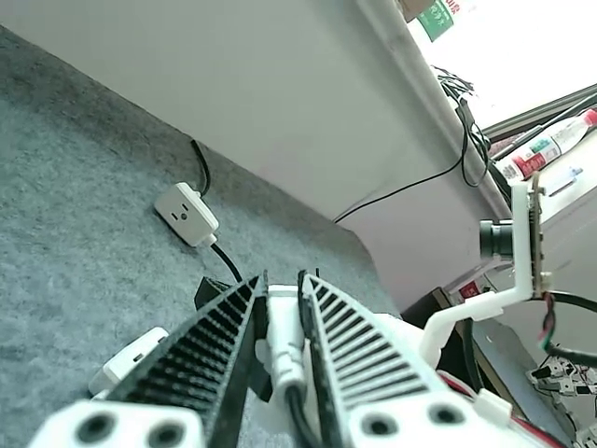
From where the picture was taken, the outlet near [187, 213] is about 29.6 centimetres away.
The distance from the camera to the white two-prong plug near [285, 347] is 10.9 centimetres.
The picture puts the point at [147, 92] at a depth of 42.7 centimetres.
